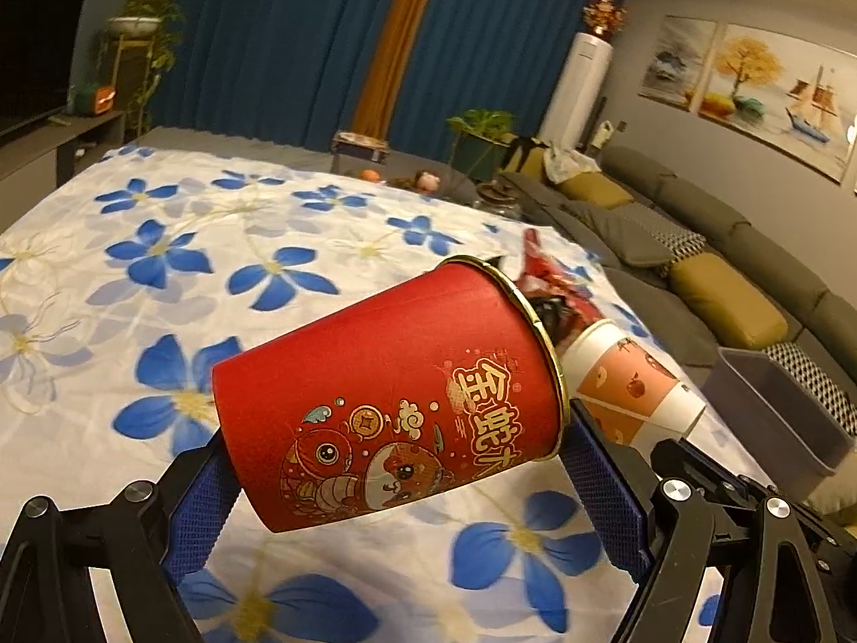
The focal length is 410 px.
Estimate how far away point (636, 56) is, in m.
2.481
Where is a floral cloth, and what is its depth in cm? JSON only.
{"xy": [459, 615], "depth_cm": 14.2}
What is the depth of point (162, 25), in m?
1.463
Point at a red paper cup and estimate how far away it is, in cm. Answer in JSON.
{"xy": [433, 386], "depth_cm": 9.3}
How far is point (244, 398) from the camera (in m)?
0.092
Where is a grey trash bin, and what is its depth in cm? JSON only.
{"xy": [752, 401], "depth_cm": 30.6}
